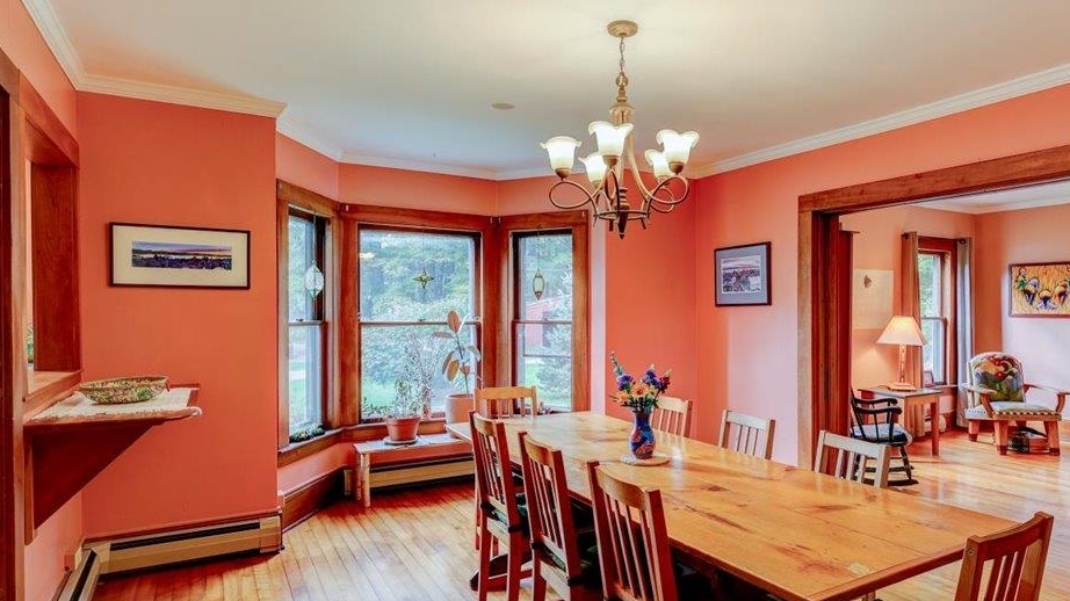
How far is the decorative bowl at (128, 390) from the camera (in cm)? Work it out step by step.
Edges: (78, 391), (168, 385)
Real span ≈ 37.1 cm
Apparent span = √((168 − 78)² + (391 − 385)²) = 90 px
Focal length ≈ 640 px
Depth = focal length × real span / apparent span = 640 × 37.1 / 90 = 263.8 cm
